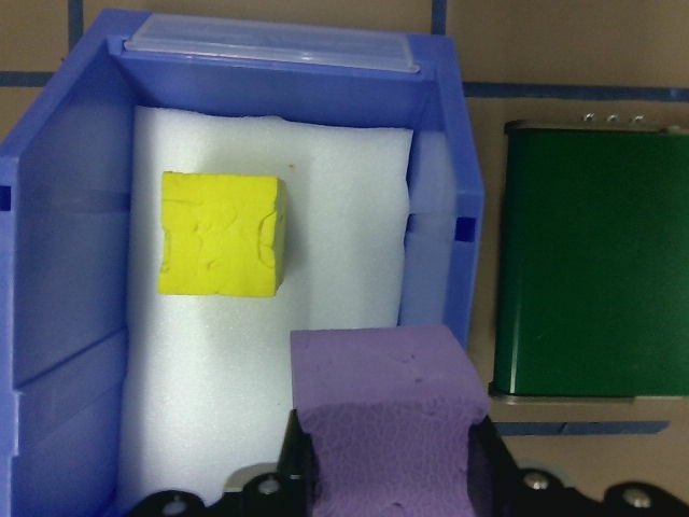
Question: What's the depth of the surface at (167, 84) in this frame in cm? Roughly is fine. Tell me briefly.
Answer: 29 cm from the camera.

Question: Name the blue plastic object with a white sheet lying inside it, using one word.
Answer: Bin

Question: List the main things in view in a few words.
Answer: Blue bin, white foam sheet, yellow block, purple block, green container, gripper, blue tape

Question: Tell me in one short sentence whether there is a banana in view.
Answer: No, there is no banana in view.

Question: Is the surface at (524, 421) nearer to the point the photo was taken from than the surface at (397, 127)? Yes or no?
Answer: No

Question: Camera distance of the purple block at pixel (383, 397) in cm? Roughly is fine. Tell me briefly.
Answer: Close to 14 cm.

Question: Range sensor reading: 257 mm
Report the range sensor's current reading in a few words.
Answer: 257 mm

